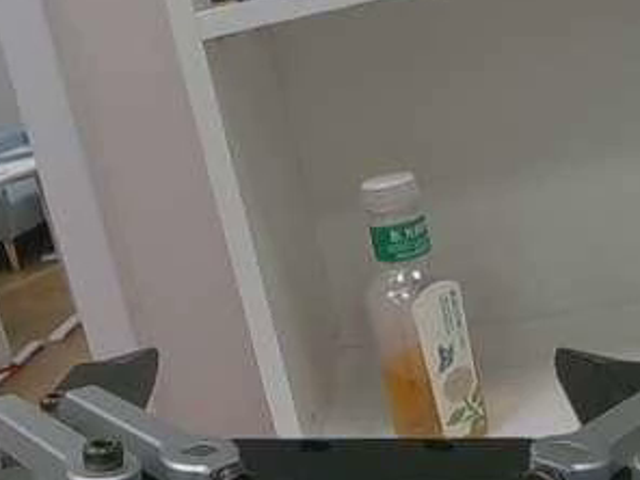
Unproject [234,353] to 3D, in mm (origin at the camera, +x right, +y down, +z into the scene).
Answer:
(-85, 112, 862)

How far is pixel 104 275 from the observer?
852mm

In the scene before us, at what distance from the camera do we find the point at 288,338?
0.62m

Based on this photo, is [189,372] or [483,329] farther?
[189,372]

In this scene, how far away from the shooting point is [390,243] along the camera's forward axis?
58.2cm

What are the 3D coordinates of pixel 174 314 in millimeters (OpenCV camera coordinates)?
(-146, 73, 859)

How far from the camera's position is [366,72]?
76.2 centimetres

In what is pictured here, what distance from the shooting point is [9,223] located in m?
4.81

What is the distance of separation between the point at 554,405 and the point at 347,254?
25.6cm

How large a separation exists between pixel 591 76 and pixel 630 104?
0.04m

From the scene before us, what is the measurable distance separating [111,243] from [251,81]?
274 mm

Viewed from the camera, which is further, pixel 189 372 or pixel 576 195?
pixel 189 372

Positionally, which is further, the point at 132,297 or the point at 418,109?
the point at 132,297

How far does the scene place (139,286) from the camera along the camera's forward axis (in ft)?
2.81

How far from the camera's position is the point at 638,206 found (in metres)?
0.77

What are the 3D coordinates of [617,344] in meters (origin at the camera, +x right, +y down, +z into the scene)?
(0.244, 0.085, 0.703)

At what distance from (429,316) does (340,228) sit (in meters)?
0.24

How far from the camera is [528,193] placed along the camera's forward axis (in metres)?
0.78

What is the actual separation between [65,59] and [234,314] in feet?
0.97

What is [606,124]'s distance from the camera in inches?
29.55

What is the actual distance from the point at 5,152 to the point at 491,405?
17.455ft
